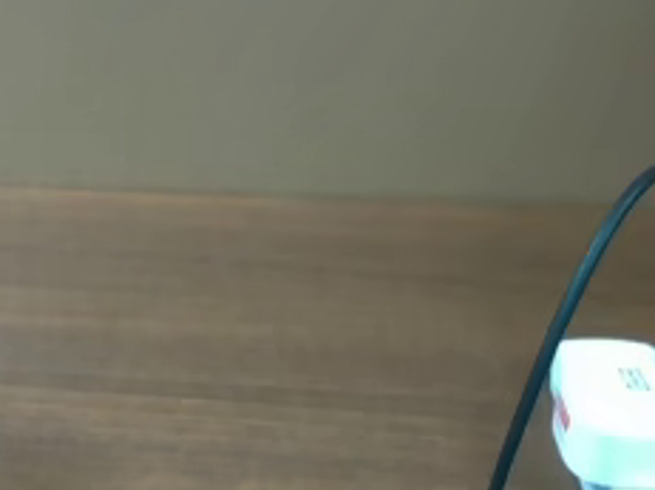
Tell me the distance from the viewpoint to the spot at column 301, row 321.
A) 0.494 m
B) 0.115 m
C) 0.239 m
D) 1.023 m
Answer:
A)
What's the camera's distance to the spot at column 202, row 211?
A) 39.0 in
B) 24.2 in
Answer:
B)
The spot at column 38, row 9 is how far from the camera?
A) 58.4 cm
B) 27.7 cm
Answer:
A)
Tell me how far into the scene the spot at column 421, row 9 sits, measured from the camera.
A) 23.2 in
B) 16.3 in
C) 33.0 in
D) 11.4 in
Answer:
A)
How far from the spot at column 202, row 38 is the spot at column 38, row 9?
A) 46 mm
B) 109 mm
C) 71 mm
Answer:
B)
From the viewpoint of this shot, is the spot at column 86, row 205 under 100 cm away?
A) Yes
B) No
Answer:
A)
